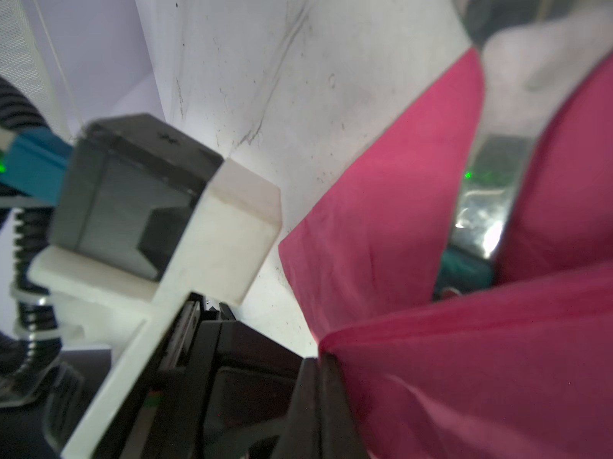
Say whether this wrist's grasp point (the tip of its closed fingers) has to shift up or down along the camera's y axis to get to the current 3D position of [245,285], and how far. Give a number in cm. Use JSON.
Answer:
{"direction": "up", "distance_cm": 3.4}

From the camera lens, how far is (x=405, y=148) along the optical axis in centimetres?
7.3

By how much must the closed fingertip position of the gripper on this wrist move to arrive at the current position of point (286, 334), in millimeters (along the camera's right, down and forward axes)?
(-20, 37, 131)

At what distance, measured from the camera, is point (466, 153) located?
0.195ft

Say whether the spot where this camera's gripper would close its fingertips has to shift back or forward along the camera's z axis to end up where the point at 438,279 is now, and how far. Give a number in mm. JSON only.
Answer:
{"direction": "back", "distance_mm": 28}

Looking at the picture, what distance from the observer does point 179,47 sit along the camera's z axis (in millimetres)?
261

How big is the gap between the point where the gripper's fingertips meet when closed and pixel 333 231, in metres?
0.05

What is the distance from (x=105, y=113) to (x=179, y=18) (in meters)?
0.32

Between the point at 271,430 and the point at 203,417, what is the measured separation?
24 mm

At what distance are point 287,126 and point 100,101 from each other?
1.598ft

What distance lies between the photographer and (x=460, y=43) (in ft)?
0.18

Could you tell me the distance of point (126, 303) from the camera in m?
0.06

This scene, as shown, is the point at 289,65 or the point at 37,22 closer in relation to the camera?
the point at 289,65

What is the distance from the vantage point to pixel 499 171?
54 millimetres

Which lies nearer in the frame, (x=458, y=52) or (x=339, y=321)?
(x=458, y=52)

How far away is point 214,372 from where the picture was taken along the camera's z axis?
0.10 meters

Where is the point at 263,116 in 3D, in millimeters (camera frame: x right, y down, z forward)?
(-25, -62, 149)

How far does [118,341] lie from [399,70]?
11.6 centimetres

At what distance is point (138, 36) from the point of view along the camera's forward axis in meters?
0.43

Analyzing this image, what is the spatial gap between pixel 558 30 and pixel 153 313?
3.97 inches

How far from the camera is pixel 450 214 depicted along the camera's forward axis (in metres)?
0.07

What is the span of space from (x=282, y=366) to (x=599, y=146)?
117mm

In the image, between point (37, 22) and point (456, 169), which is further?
point (37, 22)

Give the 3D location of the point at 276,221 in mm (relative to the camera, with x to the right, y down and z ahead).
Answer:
(-7, -2, 65)

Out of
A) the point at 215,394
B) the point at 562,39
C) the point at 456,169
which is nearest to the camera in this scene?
the point at 562,39

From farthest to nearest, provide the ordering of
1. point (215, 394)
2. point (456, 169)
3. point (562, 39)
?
point (215, 394) → point (456, 169) → point (562, 39)

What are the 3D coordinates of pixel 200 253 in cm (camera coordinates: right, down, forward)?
(-2.5, 0.5, 6.3)
